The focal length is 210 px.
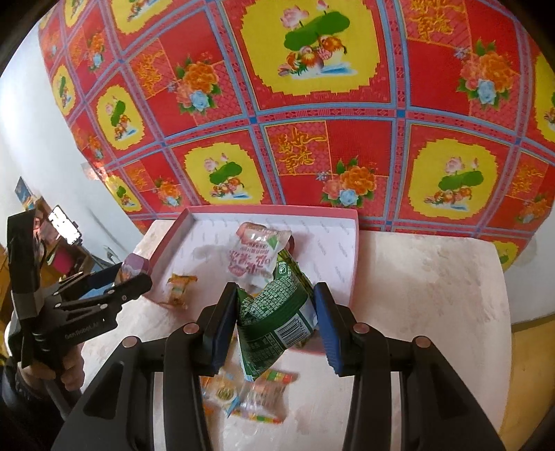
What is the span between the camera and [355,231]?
26.2 cm

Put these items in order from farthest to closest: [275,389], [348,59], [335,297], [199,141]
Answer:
[199,141] > [335,297] > [275,389] > [348,59]

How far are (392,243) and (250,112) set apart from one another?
226 mm

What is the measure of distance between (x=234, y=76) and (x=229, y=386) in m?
0.293

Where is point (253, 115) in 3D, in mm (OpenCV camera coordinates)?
(-25, -121, 197)

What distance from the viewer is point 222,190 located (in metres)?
0.299

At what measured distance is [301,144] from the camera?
0.693 feet

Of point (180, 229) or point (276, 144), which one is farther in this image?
point (180, 229)

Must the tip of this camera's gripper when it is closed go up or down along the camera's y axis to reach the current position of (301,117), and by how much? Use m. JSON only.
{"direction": "up", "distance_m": 0.149}

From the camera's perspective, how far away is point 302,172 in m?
0.239

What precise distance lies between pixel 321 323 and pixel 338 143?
0.570 feet

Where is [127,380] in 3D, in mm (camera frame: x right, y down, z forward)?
(-47, 46, 42)

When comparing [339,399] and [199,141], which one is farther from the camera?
[199,141]

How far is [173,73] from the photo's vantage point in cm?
16.6

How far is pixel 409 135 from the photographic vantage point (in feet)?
0.523

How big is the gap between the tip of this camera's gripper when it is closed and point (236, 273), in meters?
0.132

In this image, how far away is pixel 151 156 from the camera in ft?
0.904

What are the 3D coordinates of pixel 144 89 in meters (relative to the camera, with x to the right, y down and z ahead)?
(-0.169, -0.180, 0.185)

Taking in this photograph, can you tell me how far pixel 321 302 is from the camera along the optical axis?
0.314 ft

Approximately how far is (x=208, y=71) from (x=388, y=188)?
0.232 m

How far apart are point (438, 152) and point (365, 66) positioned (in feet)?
0.358

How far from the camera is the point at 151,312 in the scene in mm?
254

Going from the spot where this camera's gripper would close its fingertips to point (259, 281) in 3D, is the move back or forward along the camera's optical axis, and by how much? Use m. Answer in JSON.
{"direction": "forward", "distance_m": 0.108}

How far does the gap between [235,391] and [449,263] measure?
0.892ft

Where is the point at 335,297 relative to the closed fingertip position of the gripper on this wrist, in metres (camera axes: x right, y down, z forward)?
(0.061, 0.033, 0.086)

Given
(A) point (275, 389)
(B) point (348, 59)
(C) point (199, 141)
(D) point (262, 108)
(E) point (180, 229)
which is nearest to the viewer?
(B) point (348, 59)

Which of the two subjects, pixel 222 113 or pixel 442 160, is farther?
pixel 222 113
